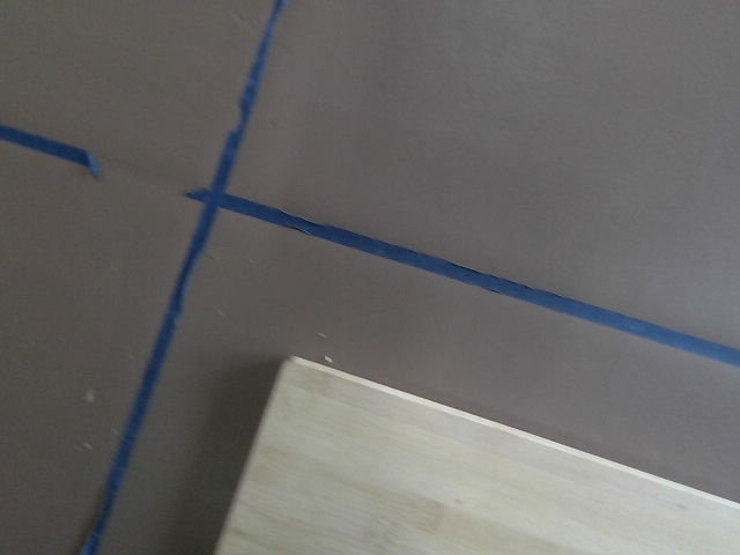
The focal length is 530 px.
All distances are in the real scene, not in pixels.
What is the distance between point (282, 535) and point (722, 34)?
16.84 inches

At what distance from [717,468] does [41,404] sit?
43.6 cm

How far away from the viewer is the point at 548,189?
346 millimetres

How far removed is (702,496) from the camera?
324 mm

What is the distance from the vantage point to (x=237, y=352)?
0.348m

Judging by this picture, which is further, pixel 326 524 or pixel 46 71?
pixel 46 71

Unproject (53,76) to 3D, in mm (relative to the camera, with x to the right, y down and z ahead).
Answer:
(-216, -135, 362)

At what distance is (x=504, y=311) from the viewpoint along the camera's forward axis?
0.344m

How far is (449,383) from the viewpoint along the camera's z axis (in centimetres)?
34.2

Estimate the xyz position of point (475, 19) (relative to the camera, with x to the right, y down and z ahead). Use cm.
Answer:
(6.9, -17.0, 35.3)

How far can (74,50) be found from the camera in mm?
362

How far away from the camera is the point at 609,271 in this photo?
342 mm

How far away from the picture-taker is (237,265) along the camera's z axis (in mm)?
352

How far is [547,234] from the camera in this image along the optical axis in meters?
0.345

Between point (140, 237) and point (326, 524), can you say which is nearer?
point (326, 524)

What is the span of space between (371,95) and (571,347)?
0.209m

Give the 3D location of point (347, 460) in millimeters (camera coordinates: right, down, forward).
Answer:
(-15, 115, 331)

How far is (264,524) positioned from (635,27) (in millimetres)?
398

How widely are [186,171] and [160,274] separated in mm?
71

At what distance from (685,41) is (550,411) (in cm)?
25.6

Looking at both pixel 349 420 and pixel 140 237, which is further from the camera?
pixel 140 237
